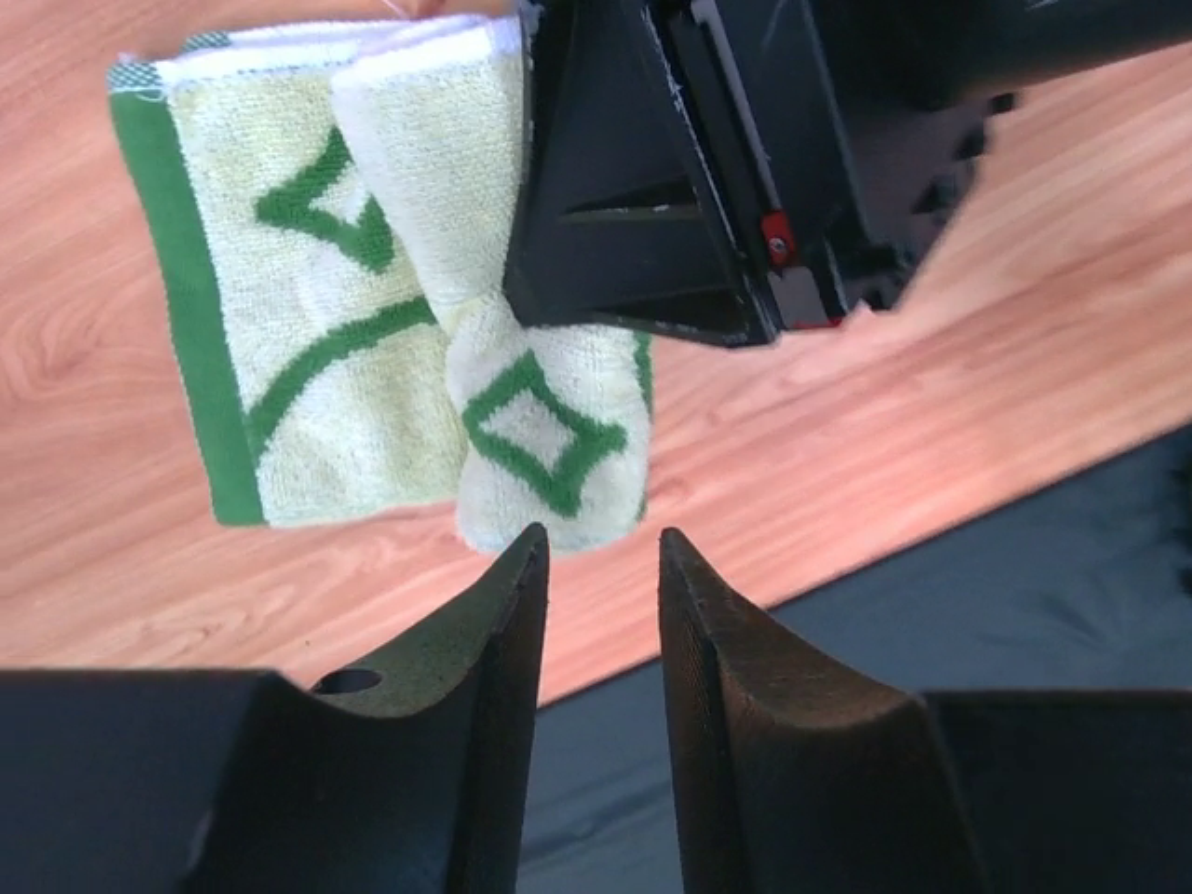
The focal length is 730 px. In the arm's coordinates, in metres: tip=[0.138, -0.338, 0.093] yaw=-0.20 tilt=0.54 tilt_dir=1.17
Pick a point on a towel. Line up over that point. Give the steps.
Towel: pixel (552, 401)
Where the gripper would land: (589, 491)
Gap right in the picture ≈ -0.009 m
Gap up in the picture ≈ 0.023 m
Picture right, in the arm's axes = (cos(yaw), sin(yaw)) = (cos(-0.20), sin(-0.20)) = (0.980, -0.199)
Picture up, in the arm's axes = (-sin(yaw), cos(yaw)) = (0.199, 0.980)
Move = gap right × picture right + gap up × picture up = -0.009 × (0.980, -0.199) + 0.023 × (0.199, 0.980) = (-0.004, 0.024) m
Target = tip + move = (0.138, -0.338) + (-0.004, 0.024) = (0.134, -0.314) m
Distance to move = √((-0.004)² + 0.024²) = 0.024 m
Lined up already (within 0.02 m)? 0.024 ≥ 0.02, so no
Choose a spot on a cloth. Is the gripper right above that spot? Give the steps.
Cloth: pixel (349, 395)
Where the gripper would land: (589, 491)
Gap right in the picture ≈ -0.062 m
Gap up in the picture ≈ 0.019 m
Picture right, in the arm's axes = (cos(yaw), sin(yaw)) = (cos(-0.20), sin(-0.20)) = (0.980, -0.199)
Picture up, in the arm's axes = (-sin(yaw), cos(yaw)) = (0.199, 0.980)
Move = gap right × picture right + gap up × picture up = -0.062 × (0.980, -0.199) + 0.019 × (0.199, 0.980) = (-0.057, 0.031) m
Target = tip + move = (0.138, -0.338) + (-0.057, 0.031) = (0.081, -0.307) m
Distance to move = √((-0.057)² + 0.031²) = 0.065 m
Lined up (within 0.02 m)? 0.065 ≥ 0.02, so no
